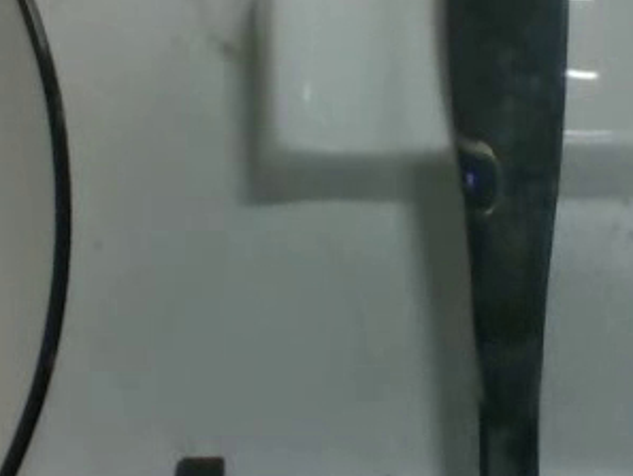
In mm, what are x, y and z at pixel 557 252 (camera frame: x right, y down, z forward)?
(39, 2, 212)

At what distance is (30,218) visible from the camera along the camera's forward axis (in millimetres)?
199

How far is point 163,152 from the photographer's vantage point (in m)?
0.210

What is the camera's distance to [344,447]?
209mm

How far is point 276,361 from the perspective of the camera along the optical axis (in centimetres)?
20.9

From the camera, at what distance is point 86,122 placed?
20.9 cm

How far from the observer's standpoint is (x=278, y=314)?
209 millimetres

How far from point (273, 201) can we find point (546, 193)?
0.143ft

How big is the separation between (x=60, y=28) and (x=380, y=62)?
0.053m

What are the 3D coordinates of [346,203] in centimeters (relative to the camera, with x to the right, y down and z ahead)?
(0.5, -0.6, 21.1)

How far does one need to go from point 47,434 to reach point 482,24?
9.4 centimetres

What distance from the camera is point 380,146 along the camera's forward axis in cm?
19.9

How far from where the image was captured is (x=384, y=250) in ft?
0.691

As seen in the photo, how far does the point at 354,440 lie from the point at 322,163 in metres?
0.046

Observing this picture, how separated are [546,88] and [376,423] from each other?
0.197 feet

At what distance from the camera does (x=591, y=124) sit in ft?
0.649

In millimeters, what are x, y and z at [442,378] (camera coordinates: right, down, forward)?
(21, 23, 210)

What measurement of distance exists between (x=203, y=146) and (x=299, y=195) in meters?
0.018
